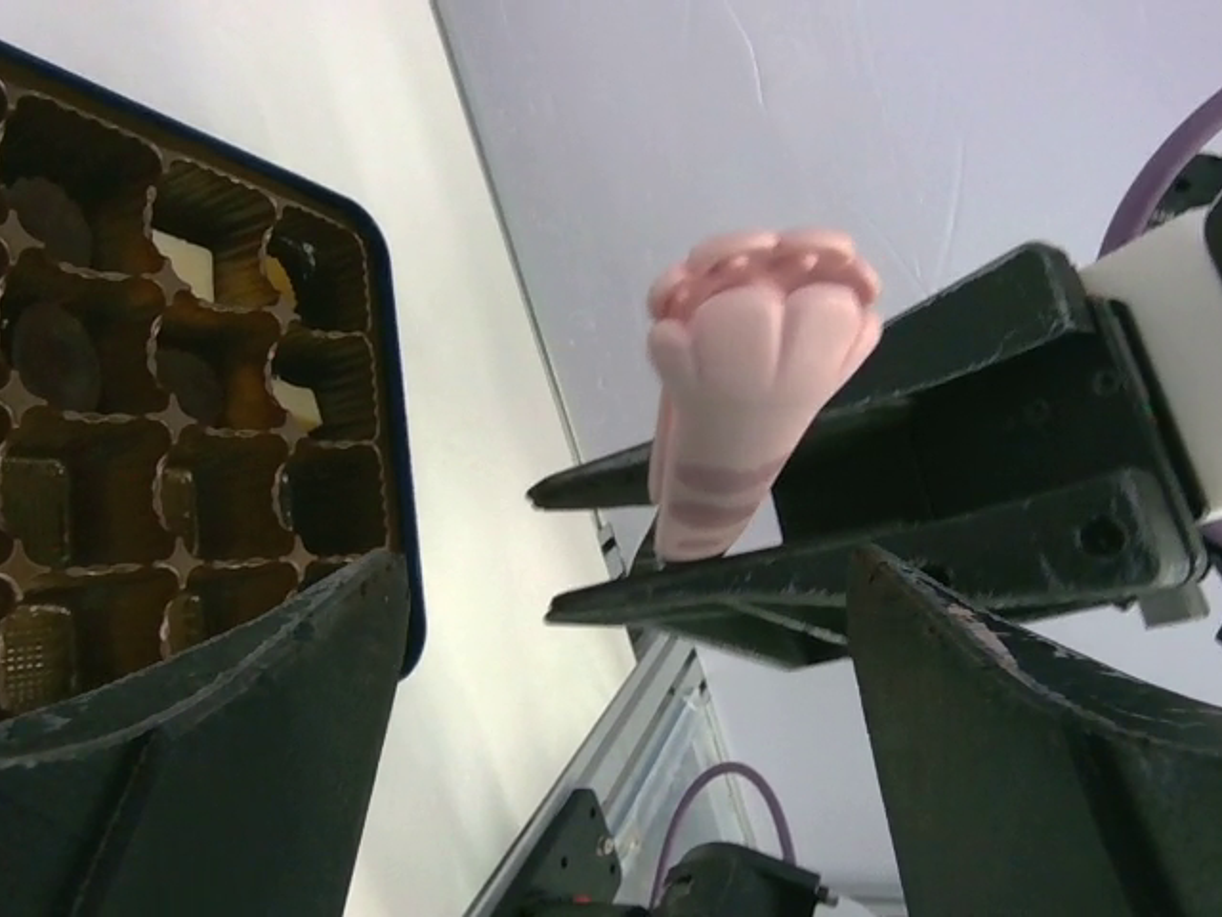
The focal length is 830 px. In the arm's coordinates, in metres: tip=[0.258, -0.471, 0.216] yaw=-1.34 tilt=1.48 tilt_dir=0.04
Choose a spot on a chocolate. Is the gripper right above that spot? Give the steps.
Chocolate: at (52, 218)
Spot straight below the gripper: (26, 673)
Gap right in the image: about -0.038 m (measured in the arm's xy plane; from this camera angle, the point appears right of the landing spot)
Gap up in the image: about 0.127 m
Image right, in the arm's axes = (cos(yaw), sin(yaw)) = (cos(-1.34), sin(-1.34)) = (0.229, -0.973)
Image up, in the arm's axes = (-sin(yaw), cos(yaw)) = (0.973, 0.229)
Move = gap right * image right + gap up * image up = -0.038 * (0.229, -0.973) + 0.127 * (0.973, 0.229) = (0.115, 0.066) m
Goal = tip + move = (0.258, -0.471) + (0.115, 0.066) = (0.373, -0.405) m
Distance to move = sqrt(0.115^2 + 0.066^2) = 0.133 m
Lined up (within 0.02 m)? 0.133 >= 0.02, so no
